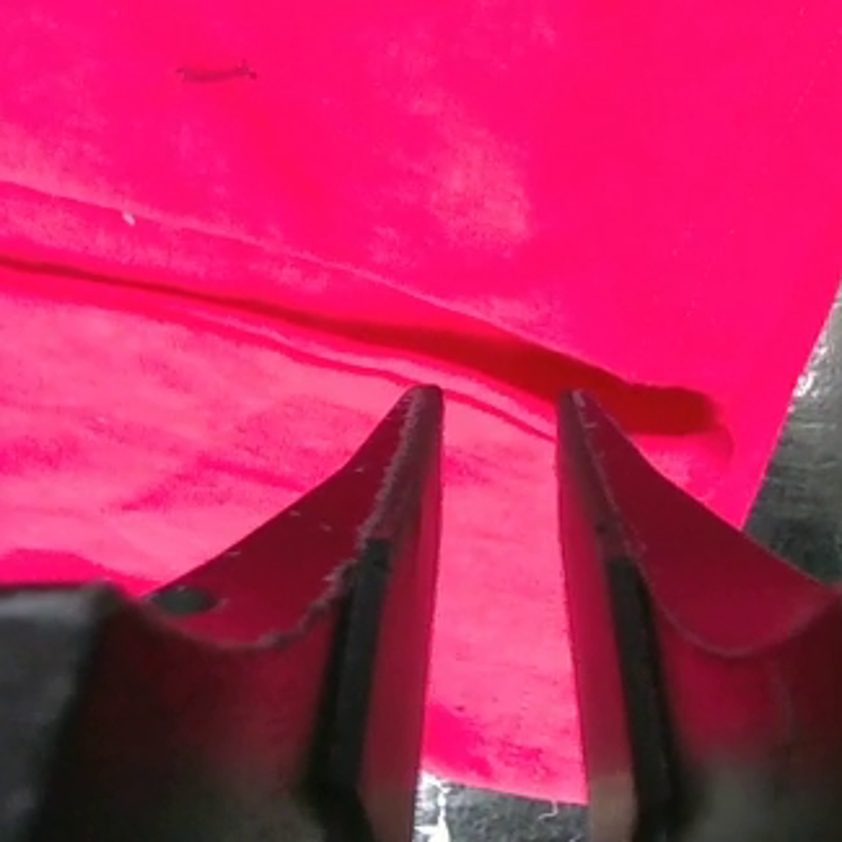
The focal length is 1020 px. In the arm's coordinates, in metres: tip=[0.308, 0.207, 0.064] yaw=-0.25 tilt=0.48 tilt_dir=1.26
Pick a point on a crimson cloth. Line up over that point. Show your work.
Crimson cloth: pixel (200, 47)
Going straight down, the gripper lands at: (491, 289)
Offset right in the picture ≈ -0.048 m
Offset up in the picture ≈ 0.047 m
Picture right, in the arm's axes = (cos(yaw), sin(yaw)) = (cos(-0.25), sin(-0.25)) = (0.969, -0.247)
Picture up, in the arm's axes = (-sin(yaw), cos(yaw)) = (0.247, 0.969)
Move = offset right · picture right + offset up · picture up = -0.048 · (0.969, -0.247) + 0.047 · (0.247, 0.969) = (-0.035, 0.057) m
Goal = tip + move = (0.308, 0.207) + (-0.035, 0.057) = (0.273, 0.264) m
Length of the move = √((-0.035)² + 0.057²) = 0.067 m
Lined up already (within 0.02 m)? 0.067 ≥ 0.02, so no
